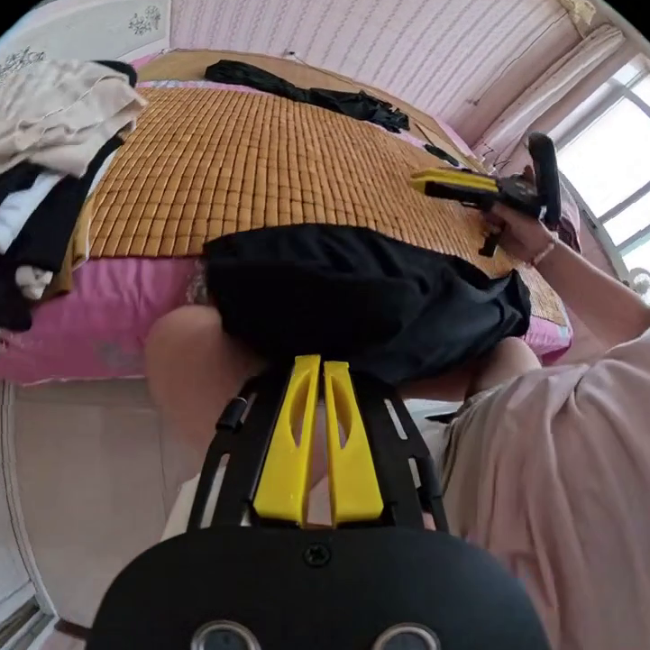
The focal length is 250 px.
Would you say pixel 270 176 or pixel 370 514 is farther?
pixel 270 176

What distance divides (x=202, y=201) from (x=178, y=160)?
7.06 inches

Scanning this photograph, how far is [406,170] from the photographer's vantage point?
87.9cm

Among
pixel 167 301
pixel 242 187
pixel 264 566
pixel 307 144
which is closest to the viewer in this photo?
pixel 264 566

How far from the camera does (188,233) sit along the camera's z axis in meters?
0.397

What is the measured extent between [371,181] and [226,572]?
0.863 meters

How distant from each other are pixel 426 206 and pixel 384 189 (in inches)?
7.25

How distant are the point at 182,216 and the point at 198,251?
97mm

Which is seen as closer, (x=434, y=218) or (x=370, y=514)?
(x=370, y=514)

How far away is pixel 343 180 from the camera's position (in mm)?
656

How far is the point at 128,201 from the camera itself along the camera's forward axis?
380 millimetres

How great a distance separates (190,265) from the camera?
37.8cm

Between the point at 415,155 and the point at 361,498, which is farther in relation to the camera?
the point at 415,155

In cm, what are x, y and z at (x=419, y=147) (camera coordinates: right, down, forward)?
(49.5, -96.7, 113.3)

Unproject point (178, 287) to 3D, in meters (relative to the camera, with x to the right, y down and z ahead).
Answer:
(-0.229, -0.064, 0.359)

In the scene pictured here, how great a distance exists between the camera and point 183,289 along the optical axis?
0.361 meters

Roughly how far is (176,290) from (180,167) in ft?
1.090

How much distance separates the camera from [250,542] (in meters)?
0.041

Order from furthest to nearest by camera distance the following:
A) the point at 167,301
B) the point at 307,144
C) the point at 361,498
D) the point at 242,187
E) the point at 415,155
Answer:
the point at 415,155
the point at 307,144
the point at 242,187
the point at 167,301
the point at 361,498

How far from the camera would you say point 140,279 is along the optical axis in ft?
1.112

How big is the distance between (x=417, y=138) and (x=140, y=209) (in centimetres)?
148.6

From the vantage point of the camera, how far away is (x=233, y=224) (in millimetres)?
438

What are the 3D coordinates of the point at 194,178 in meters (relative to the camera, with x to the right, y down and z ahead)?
(-0.275, -0.318, 0.456)
